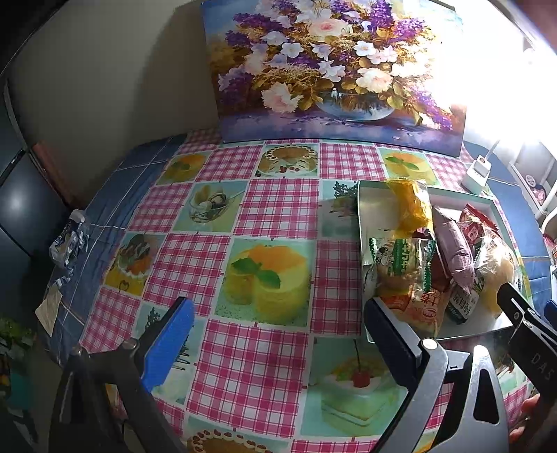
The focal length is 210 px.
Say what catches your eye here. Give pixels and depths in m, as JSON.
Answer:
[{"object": "table", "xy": [279, 209], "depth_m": 0.330}]

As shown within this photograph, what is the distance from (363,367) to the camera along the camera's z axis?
18.7 cm

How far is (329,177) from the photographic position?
1.161ft

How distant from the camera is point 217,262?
0.289 meters

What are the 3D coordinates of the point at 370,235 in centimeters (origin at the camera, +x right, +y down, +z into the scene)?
(12.8, -0.5, 27.4)

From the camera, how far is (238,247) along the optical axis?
299 mm

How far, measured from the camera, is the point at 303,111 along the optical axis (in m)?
0.397

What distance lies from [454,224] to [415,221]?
0.179ft

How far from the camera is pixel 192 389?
0.192 m

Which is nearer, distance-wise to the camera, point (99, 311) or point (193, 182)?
point (99, 311)

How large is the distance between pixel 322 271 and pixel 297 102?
1.159ft

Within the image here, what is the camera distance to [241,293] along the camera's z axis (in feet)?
0.851

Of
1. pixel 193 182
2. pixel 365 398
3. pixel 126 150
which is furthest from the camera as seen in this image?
pixel 126 150

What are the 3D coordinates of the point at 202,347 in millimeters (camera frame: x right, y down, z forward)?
(-90, 130, 224)

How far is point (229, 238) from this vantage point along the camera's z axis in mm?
311

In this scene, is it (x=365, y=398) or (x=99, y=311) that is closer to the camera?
(x=365, y=398)

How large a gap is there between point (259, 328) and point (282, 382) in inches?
2.70

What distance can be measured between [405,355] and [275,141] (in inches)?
18.69
